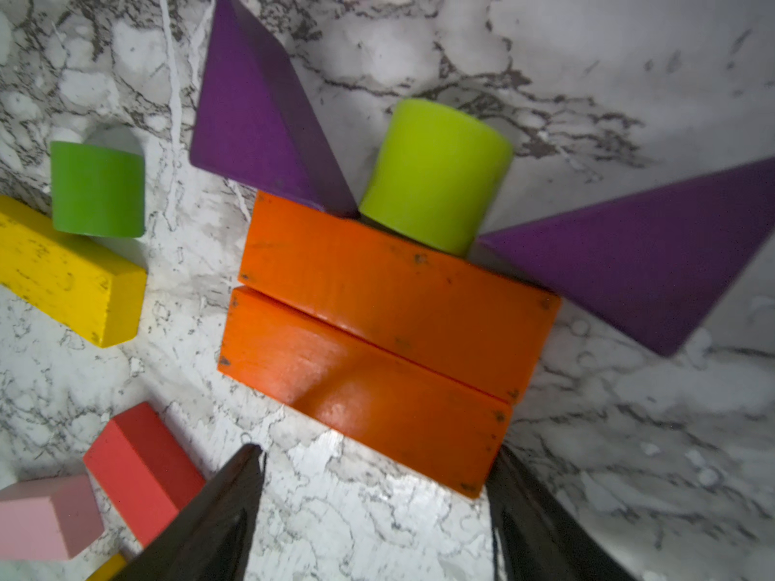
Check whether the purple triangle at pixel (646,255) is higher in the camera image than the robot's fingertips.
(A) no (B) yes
B
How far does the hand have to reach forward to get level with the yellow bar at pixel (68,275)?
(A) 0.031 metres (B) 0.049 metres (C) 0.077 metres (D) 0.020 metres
B
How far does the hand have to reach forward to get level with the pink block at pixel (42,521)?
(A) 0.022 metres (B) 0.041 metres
A
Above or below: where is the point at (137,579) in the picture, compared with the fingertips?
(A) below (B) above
A
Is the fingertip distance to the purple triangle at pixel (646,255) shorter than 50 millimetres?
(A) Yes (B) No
B
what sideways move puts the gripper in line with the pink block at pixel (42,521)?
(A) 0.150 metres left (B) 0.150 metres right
A
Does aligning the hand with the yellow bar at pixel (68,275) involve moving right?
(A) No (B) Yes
A
